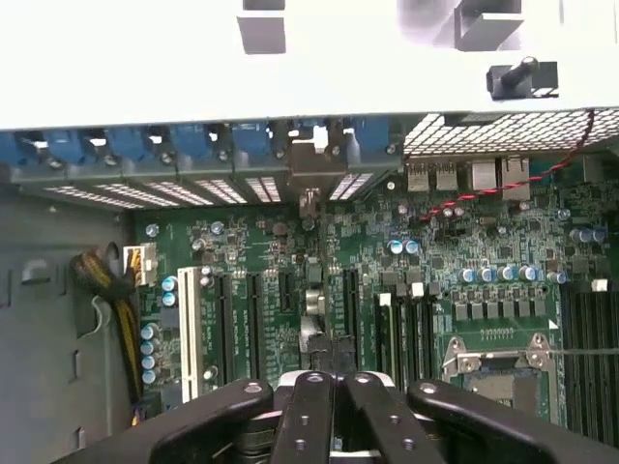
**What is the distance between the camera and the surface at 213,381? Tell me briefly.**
Roughly 238 mm from the viewpoint.

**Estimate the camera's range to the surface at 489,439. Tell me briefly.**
88 mm from the camera.

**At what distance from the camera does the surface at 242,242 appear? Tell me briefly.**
About 244 mm.

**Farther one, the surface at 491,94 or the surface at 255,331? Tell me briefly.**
Looks like the surface at 255,331.

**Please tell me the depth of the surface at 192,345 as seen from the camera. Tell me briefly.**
About 230 mm from the camera.

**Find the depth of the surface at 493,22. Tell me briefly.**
Roughly 233 mm from the viewpoint.

